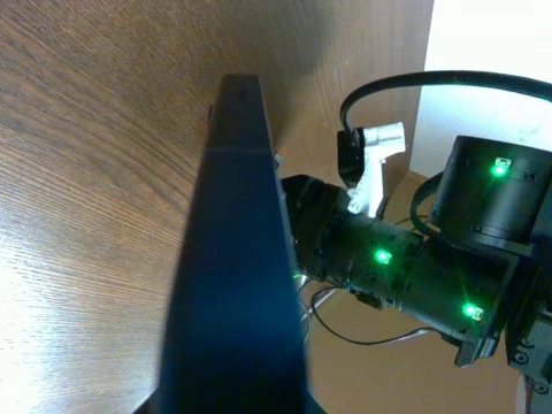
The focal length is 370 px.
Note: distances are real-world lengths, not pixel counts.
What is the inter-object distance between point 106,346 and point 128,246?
101mm

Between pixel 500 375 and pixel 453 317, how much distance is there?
77.3 centimetres

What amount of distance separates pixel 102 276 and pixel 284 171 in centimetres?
22.2

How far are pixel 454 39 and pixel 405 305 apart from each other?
46.5 centimetres

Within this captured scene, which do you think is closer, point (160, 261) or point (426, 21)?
point (160, 261)

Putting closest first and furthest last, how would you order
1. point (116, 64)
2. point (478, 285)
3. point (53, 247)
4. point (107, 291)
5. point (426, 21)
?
1. point (116, 64)
2. point (53, 247)
3. point (478, 285)
4. point (107, 291)
5. point (426, 21)

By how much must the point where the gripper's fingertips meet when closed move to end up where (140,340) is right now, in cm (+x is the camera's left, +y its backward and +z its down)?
(11.5, -23.9, 9.0)

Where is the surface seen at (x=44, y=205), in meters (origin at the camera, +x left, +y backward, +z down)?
(0.121, -0.184, -0.001)

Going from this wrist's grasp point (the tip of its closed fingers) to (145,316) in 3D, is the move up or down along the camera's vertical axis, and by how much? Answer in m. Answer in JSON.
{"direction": "down", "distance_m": 0.063}

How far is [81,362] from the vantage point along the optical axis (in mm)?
275

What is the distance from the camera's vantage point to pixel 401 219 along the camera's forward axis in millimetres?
1037

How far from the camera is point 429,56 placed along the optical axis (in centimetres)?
62.0

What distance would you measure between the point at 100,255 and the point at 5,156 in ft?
0.32

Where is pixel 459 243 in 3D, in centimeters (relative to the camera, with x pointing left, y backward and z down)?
(-11.3, -24.1, 2.2)

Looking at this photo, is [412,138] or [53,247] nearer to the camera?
[53,247]

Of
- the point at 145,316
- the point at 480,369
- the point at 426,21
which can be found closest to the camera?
the point at 145,316

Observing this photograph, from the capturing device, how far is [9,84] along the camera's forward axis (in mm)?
144

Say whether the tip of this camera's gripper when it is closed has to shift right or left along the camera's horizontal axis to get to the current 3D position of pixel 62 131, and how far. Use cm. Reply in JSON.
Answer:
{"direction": "left", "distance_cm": 9.5}

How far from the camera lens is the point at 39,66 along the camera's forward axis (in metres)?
0.15

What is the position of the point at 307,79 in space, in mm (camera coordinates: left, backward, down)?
(-28, -348, -117)

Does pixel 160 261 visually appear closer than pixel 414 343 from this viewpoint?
Yes

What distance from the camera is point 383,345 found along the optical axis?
3.017 feet

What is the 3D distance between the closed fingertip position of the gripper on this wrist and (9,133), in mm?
139

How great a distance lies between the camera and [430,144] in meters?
0.87

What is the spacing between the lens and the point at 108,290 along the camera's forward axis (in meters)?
0.26

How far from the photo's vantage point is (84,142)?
0.611 feet

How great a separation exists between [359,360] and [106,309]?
30.79 inches
